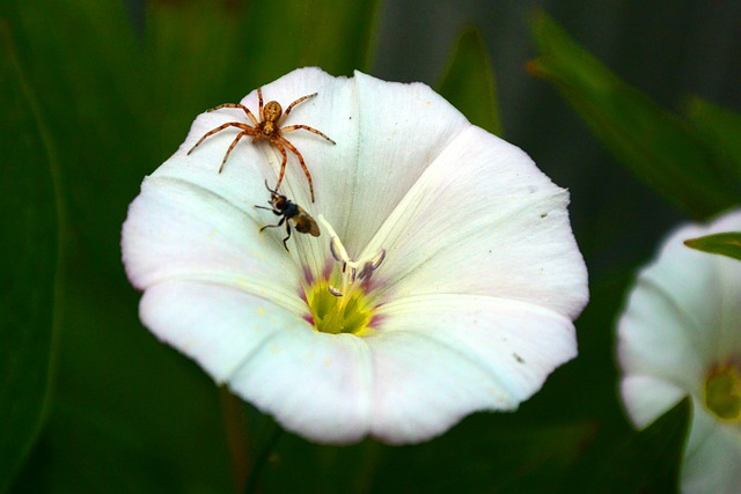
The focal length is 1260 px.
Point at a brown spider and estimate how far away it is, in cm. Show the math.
Pixel: (266, 132)
Edges: (208, 110), (335, 142)
Apparent span = √((335 − 208)² + (142 − 110)²) = 131 px
Actual span ≈ 1.0 cm
Distance from the camera = focal length × actual span / apparent span = 1260 × 1.0 / 131 = 9.6 cm
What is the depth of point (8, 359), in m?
0.104
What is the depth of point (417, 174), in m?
0.100
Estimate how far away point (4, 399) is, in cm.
10.4
